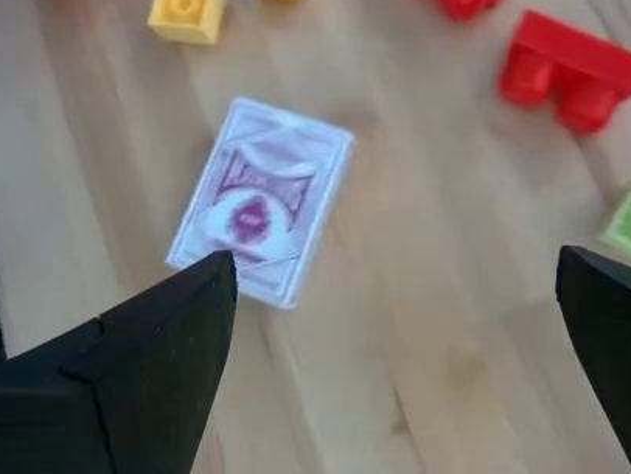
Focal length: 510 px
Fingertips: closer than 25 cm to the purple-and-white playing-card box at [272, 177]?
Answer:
Yes.
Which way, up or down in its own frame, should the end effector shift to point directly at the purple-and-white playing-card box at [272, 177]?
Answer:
Down.
